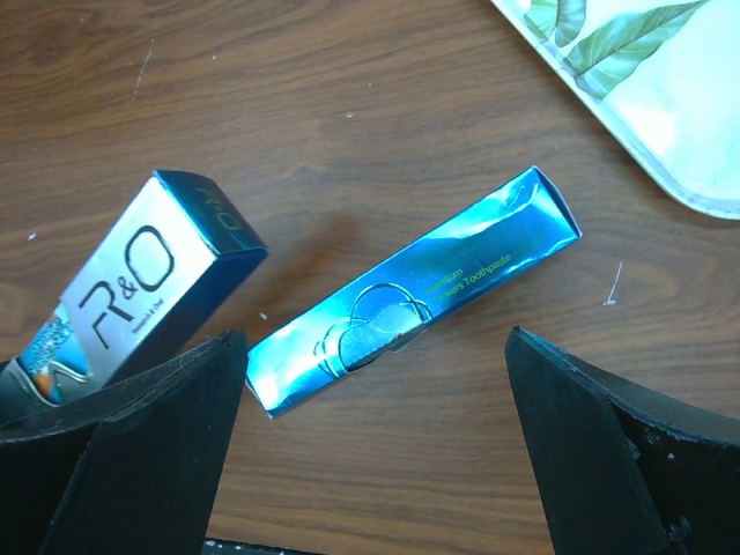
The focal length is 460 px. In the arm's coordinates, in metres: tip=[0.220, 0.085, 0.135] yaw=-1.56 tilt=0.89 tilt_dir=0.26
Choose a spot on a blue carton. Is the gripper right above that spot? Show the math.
Blue carton: pixel (411, 296)
Going straight down, the gripper lands at: (422, 317)
Error right in the image ≈ -0.006 m
Error up in the image ≈ 0.010 m
Image right, in the arm's axes = (cos(yaw), sin(yaw)) = (cos(-1.56), sin(-1.56)) = (0.011, -1.000)
Image up, in the arm's axes = (-sin(yaw), cos(yaw)) = (1.000, 0.011)
Move = error right * image right + error up * image up = -0.006 * (0.011, -1.000) + 0.010 * (1.000, 0.011) = (0.010, 0.006) m
Target = tip + move = (0.220, 0.085) + (0.010, 0.006) = (0.230, 0.091) m
Length of the move = sqrt(0.010^2 + 0.006^2) = 0.012 m
Lined up (within 0.02 m)? 0.012 < 0.02, so yes
